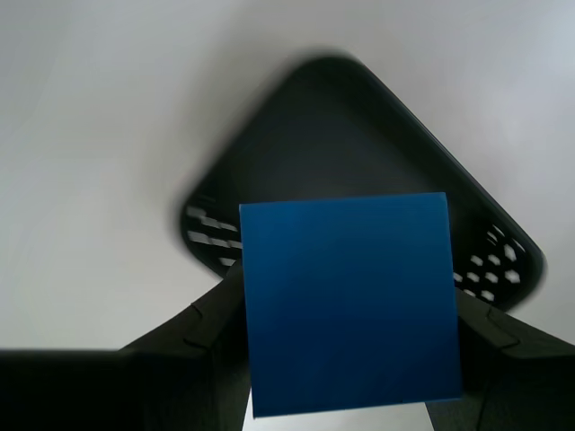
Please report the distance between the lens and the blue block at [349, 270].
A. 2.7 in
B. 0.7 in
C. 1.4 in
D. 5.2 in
A. 2.7 in
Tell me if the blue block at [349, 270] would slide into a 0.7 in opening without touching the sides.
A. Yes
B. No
B. No
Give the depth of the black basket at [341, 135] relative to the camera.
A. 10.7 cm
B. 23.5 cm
B. 23.5 cm
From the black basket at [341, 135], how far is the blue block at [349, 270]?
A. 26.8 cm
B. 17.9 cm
B. 17.9 cm
